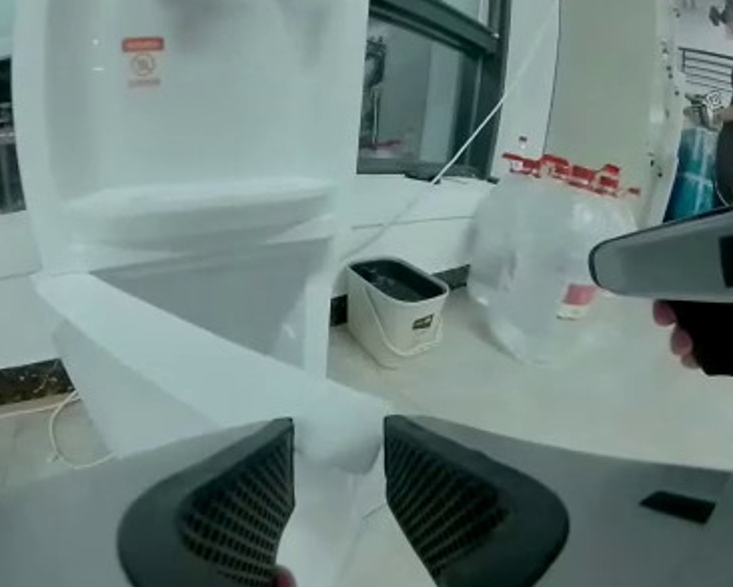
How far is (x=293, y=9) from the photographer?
203 mm

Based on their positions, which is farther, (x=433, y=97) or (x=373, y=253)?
(x=433, y=97)

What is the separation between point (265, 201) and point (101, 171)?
0.140 metres

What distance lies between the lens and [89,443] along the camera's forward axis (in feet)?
1.263

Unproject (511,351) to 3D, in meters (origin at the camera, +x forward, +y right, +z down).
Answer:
(0.801, 0.399, 0.161)

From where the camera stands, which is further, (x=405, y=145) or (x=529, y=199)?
(x=405, y=145)

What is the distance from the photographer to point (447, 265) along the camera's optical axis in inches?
40.83

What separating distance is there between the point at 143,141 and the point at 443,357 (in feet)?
2.442

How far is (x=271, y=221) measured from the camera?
25.5 centimetres

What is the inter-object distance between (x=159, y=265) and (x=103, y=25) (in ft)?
0.683

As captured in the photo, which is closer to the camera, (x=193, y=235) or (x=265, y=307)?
(x=193, y=235)

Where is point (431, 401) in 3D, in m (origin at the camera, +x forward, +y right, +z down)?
(0.633, 0.141, 0.231)

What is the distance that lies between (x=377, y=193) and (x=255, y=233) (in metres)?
0.592

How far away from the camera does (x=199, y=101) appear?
200mm

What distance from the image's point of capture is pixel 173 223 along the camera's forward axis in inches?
7.94

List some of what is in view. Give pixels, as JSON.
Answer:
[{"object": "water dispenser", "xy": [201, 63]}]

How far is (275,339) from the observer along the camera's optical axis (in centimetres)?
42.8

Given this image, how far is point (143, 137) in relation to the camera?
18.7 cm
